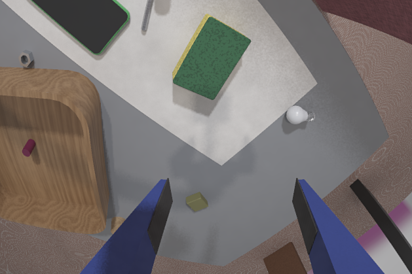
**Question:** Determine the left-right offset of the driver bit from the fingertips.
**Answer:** The lateral offset of the driver bit from the gripper fingertips is 9.9 centimeters to the left.

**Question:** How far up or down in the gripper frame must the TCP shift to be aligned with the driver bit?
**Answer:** The TCP, moving up or down in the tool frame to center on the driver bit, needs to go 11.5 centimeters up.

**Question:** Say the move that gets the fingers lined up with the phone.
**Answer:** To aim the arm at the phone, jog it 18.1 centimeters to the left and 13.5 centimeters up.

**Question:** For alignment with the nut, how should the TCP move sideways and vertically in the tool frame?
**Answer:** To face the nut head-on, the hand should translate 28.0 centimeters to the left and 7.9 centimeters up.

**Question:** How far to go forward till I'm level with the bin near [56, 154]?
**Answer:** The bin lies ahead of the gripper tips, along the gripper axis, by 16.0 centimeters.

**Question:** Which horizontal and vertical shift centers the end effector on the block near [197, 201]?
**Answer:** Relative to where the gripper currently aims, the block near [197, 201] lies 6.8 centimeters to the left and 21.9 centimeters down.

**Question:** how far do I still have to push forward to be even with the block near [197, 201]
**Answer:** To be level with the block near [197, 201], the gripper must still advance 23.6 centimeters.

